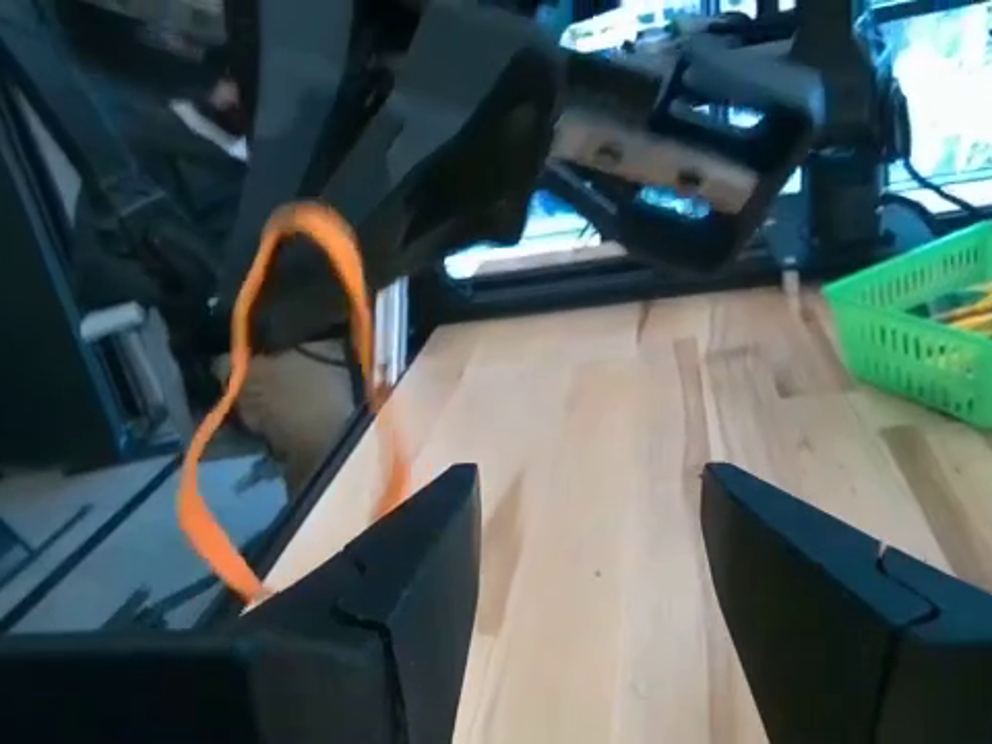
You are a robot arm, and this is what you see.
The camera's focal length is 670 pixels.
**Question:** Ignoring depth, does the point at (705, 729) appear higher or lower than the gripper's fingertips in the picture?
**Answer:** Lower.

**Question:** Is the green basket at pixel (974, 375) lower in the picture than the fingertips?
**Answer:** No.

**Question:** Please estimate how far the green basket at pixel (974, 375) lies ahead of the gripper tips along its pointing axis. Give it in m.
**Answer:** 0.207 meters.

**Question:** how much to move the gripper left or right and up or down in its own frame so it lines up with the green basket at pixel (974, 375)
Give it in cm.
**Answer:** Right 20.1 centimeters and down 5.9 centimeters.

